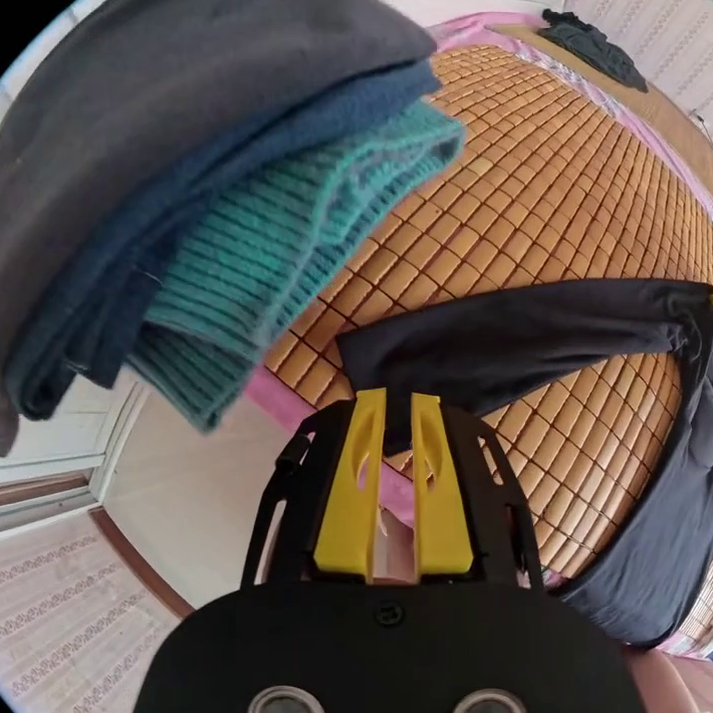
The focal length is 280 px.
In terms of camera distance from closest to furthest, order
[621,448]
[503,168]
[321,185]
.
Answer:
1. [321,185]
2. [621,448]
3. [503,168]

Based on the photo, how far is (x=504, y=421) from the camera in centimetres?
25.1

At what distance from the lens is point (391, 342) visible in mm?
273

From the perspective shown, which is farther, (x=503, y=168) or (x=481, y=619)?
(x=503, y=168)

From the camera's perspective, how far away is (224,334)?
0.152 m

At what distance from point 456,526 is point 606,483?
0.328 metres

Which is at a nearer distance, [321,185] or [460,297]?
[321,185]

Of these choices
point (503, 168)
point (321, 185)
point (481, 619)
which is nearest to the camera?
point (481, 619)

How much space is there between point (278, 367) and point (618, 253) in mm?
472

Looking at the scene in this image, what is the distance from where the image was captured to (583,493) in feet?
0.739

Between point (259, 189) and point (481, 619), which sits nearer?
point (481, 619)

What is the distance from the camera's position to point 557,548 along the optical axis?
0.708 ft

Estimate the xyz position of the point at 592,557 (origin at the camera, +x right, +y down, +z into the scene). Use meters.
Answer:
(0.284, 0.243, 0.206)

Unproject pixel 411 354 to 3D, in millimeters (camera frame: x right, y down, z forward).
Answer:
(52, -2, 270)

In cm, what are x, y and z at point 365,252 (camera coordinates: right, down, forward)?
(0.7, -11.2, 29.6)

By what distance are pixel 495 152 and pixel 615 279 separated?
0.245 metres

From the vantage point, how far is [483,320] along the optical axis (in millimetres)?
269

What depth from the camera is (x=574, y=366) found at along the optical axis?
0.819 ft

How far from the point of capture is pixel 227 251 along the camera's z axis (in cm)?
14.1

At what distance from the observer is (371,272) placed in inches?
11.47

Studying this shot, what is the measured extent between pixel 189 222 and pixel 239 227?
0.027 m

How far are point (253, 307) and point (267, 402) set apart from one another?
160 mm

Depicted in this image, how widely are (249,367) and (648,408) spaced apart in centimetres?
44.7
